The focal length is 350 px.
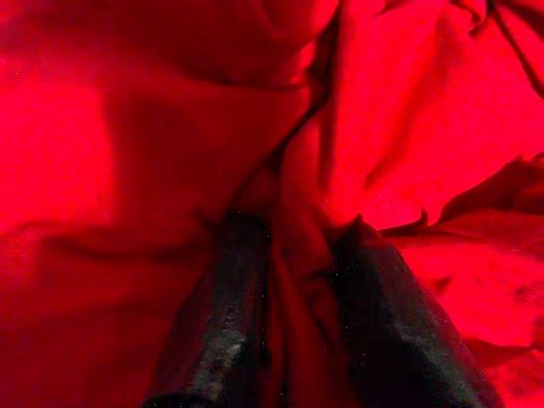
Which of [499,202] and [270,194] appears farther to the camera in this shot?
[499,202]

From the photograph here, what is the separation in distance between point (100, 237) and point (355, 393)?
0.066 m

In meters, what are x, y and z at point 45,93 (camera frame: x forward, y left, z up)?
(0.076, 0.050, 0.024)

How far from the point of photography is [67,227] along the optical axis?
8.0 centimetres

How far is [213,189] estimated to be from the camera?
0.084 metres

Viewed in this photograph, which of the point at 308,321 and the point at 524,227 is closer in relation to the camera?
the point at 308,321

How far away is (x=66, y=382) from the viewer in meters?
0.078

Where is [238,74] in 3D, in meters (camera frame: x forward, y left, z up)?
(0.076, 0.007, 0.028)

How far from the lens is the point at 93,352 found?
82 mm

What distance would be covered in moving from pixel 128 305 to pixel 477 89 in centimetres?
10.8

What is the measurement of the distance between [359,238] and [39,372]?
79 mm

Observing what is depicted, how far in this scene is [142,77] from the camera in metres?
0.076

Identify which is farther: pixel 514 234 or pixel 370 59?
pixel 514 234

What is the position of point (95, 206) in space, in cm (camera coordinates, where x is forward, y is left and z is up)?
(8.0, 4.1, -0.2)

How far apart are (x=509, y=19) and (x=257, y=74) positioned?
7.9 cm

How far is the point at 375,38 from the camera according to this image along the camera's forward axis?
7.5 centimetres

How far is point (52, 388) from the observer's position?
3.03 inches

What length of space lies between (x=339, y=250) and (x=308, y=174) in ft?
0.064

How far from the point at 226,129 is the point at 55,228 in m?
0.046

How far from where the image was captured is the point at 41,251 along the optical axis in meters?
0.080

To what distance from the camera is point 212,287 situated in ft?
0.208
